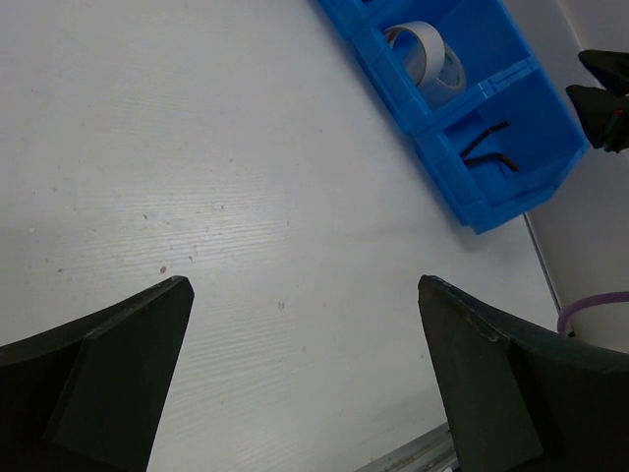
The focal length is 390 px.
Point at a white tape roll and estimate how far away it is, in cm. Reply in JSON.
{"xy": [425, 61], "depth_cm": 46.9}
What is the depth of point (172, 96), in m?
0.358
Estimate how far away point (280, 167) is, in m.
0.399
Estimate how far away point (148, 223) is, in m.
0.313
